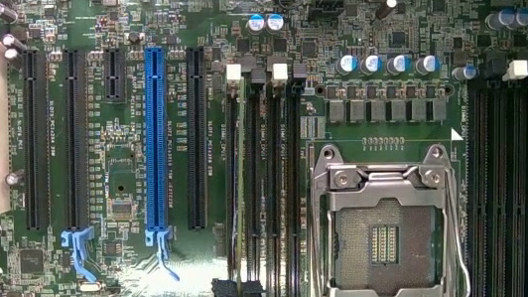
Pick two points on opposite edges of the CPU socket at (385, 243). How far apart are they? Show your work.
Actual size ≈ 7.8 cm
Opposite edges: (309, 243), (460, 243)
Size in pixels = 460 − 309 = 151 px
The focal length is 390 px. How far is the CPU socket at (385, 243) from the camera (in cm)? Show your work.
Depth = focal length × actual size ÷ size in pixels = 390 × 7.8 ÷ 151 = 20.1 cm
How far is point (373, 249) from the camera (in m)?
0.200
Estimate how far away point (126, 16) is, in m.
0.200
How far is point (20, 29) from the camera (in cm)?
20.0
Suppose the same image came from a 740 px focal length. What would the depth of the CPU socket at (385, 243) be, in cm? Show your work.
Depth = focal length × actual size ÷ size in pixels = 740 × 7.8 ÷ 151 = 38.2 cm
